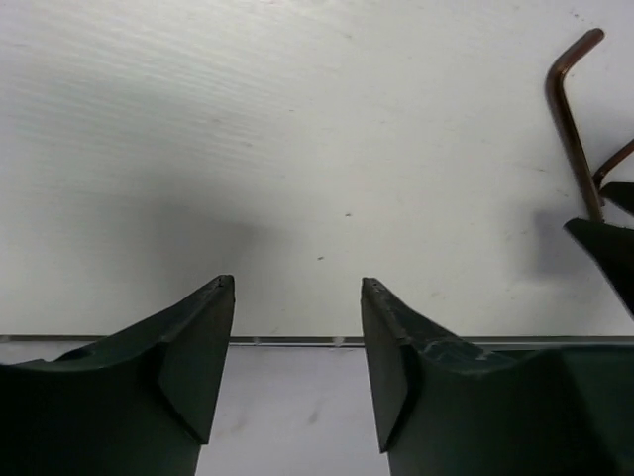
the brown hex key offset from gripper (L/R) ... 0.216 meters to the right
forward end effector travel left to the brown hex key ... 0.139 meters
